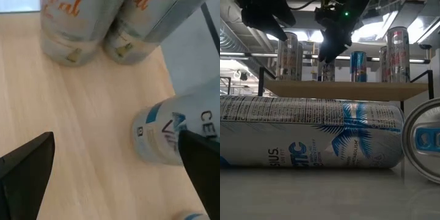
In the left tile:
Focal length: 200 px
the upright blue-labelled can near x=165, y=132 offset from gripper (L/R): right 3.6 cm
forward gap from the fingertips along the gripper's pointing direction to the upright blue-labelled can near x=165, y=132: 2.5 cm
